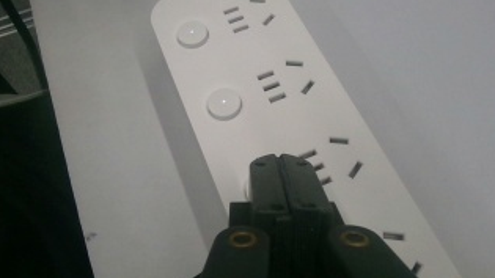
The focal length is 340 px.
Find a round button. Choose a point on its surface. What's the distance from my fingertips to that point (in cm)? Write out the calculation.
Where the fingertips would meet: at (268, 181), depth: about 11.2 cm
Round button: at (192, 32), depth: about 16.3 cm
Forward = object depth - fingertip depth = 16.3 - 11.2 = 5.1 cm
Right of the fingertips: about -3.2 cm
Down from the fingertips: about -6.8 cm
Straight-line distance = sqrt(forward^2 + right^2 + down^2) = sqrt(5.1^2 + (-3.2)^2 + (-6.8)^2) = 9.1 cm
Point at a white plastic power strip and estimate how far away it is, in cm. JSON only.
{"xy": [267, 104], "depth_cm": 14.8}
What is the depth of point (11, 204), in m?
0.21
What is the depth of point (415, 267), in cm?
12.0
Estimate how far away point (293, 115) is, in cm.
14.5
